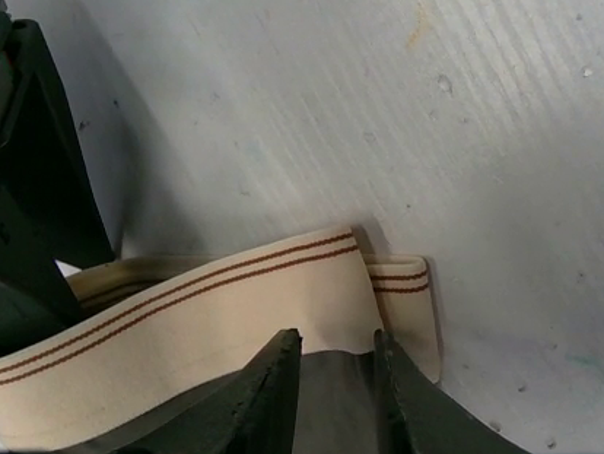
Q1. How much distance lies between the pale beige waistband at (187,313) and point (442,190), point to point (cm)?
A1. Around 8.1 cm.

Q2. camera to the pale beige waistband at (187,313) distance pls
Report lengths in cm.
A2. Around 16.9 cm.

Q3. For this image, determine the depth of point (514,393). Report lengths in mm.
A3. Around 146 mm.

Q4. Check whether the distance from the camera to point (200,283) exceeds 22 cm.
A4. No.

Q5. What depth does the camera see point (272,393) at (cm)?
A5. Around 10.1 cm.

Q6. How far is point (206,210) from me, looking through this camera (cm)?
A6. Around 18.9 cm.

